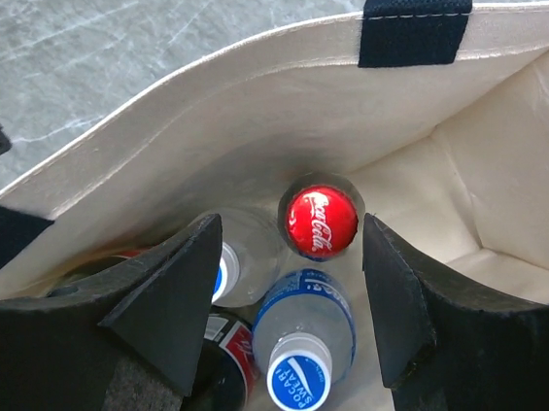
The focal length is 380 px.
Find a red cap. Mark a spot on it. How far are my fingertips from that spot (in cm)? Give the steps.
Where the fingertips would meet: pixel (289, 223), depth ≈ 14.9 cm
Red cap: pixel (321, 219), depth ≈ 14.0 cm
Forward = object depth - fingertip depth = 14.0 - 14.9 = -0.9 cm
Right of the fingertips ≈ 1.2 cm
Down from the fingertips ≈ -0.3 cm
Distance = √(forward² + right² + down²) = √((-0.9)² + 1.2² + (-0.3)²) = 1.5 cm
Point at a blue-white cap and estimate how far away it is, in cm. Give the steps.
Position in the image: (301, 364)
Edge pixels: (268, 371), (331, 371)
Size in the image = 331 - 268 = 63 px
Actual size ≈ 2.9 cm
Depth = focal length × actual size / size in the image = 380 × 2.9 / 63 = 17.5 cm
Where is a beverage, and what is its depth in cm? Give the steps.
Position in the image: (303, 328)
Edge pixels: (254, 340), (355, 340)
Size in the image = 355 - 254 = 101 px
Actual size ≈ 5.8 cm
Depth = focal length × actual size / size in the image = 380 × 5.8 / 101 = 21.8 cm
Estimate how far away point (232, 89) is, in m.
0.161
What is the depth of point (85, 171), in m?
0.148
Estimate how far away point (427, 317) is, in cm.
6.8
